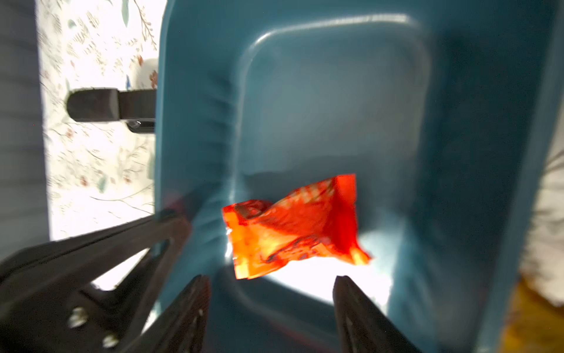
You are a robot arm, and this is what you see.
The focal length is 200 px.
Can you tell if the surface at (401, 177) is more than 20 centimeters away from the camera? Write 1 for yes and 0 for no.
0
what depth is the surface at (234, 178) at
17.3 centimeters
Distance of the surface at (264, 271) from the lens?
13.5 centimeters
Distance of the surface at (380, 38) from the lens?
12.3 centimeters
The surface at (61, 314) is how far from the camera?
8.4 centimeters
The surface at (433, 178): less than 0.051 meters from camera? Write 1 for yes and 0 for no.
0
